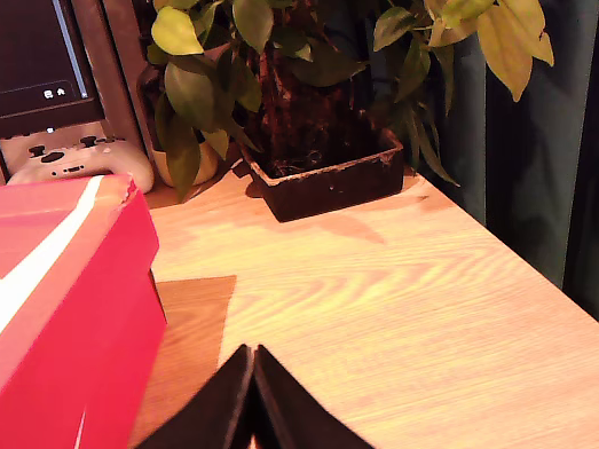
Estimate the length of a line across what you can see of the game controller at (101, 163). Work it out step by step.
Actual size ≈ 13.5 cm
Endpoints: (30, 159), (151, 166)
Size in pixels = √((151 - 30)² + (166 - 159)²) = 121 px
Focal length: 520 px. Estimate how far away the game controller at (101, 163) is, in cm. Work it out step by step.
Depth = focal length × actual size / size in pixels = 520 × 13.5 / 121 = 58.0 cm
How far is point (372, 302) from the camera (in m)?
0.339
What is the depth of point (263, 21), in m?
0.354
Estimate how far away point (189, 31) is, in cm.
38.1
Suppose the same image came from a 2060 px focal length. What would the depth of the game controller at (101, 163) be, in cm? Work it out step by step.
Depth = focal length × actual size / size in pixels = 2060 × 13.5 / 121 = 229.8 cm
